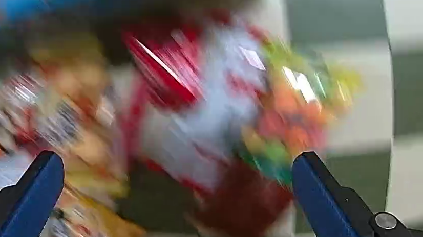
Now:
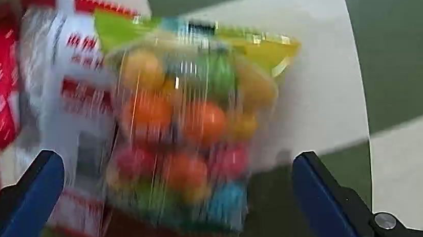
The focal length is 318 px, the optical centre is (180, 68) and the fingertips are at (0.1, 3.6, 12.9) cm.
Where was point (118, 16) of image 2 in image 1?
[271, 40]
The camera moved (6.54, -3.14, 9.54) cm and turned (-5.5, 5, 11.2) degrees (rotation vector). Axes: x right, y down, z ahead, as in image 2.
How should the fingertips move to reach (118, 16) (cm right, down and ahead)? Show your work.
In image 1: (271, 40)
Lens distortion: small
Without the rotation = (271, 40) rotated by (5.5, -5, -11.2) degrees = (233, -5)
Parallax in x = 233 − 118 = 115 px
Pixels from centre = 233 − 180 = 53 px
Depth = (focal length × move right − pixels from centre × move ahead) ÷ parallax = (318 × 6.54 − 53 × 9.54) ÷ 115 = (2079.72 − 505.62) ÷ 115 = 1574.1 ÷ 115 = 13.7 cm
Right of the camera = (x − centre x) × depth ÷ focal length = (118 − 180) × 13.7 ÷ 318 = -2.7 cm
Down from the camera = (y − centre y) × depth ÷ focal length = (16 − 68) × 13.7 ÷ 318 = -2.2 cm
Offset = (right, down, depth) − fingertips = (-2.7, -2.2, 13.7) − (0.1, 3.6, 12.9) = (-2.8, -5.8, 0.8) cm
Between the fingers? no
